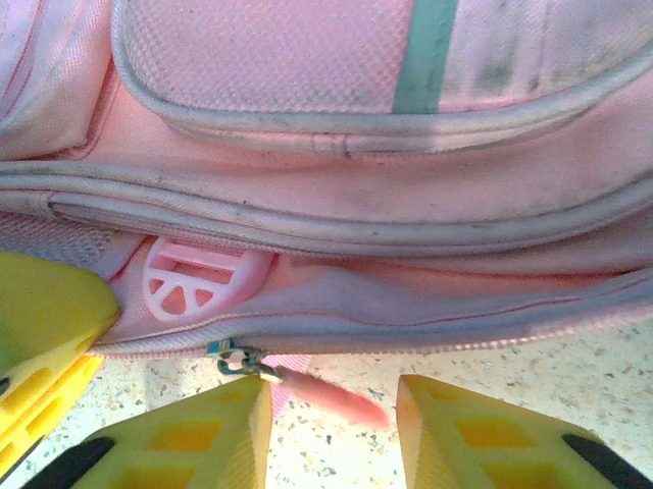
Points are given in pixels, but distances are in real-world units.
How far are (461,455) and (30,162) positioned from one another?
140 mm

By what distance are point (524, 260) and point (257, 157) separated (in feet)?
0.248

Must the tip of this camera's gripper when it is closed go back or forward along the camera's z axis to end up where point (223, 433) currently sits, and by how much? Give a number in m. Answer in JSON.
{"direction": "back", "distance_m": 0.027}

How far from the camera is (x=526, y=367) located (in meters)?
0.147

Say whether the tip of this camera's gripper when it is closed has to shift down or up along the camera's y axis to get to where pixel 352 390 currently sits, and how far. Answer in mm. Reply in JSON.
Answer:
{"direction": "down", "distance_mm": 22}

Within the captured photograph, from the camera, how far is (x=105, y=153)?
12.4cm

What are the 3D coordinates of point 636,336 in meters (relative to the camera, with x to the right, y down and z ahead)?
(0.110, 0.031, 0.141)

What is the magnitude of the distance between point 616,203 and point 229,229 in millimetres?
98

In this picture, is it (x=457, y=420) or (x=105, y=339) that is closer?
(x=457, y=420)

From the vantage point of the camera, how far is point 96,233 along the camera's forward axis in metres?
0.120

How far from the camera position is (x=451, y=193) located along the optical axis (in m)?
0.103

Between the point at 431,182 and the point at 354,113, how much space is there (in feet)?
0.090

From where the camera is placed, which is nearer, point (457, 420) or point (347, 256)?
point (457, 420)

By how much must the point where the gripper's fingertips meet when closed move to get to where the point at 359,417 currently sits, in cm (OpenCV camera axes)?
(1.1, 3.2, 6.3)

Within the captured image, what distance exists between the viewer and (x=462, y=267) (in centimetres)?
10.5

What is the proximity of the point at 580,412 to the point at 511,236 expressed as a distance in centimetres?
8.5

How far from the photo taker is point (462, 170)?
0.333 ft

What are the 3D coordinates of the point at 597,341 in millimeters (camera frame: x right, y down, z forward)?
(97, 34, 143)

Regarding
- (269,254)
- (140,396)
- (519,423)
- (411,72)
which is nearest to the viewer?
(519,423)

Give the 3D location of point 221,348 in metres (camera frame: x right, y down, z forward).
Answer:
(-0.027, 0.026, 0.102)

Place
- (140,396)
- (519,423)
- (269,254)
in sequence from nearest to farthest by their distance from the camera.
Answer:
(519,423) < (269,254) < (140,396)

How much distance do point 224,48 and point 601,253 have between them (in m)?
0.108

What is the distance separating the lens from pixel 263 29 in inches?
3.91

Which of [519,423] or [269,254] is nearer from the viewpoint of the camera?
[519,423]

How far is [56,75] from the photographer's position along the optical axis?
0.396 ft

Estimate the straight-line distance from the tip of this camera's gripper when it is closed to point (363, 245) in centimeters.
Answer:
3.9

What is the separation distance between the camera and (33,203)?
11.9 centimetres
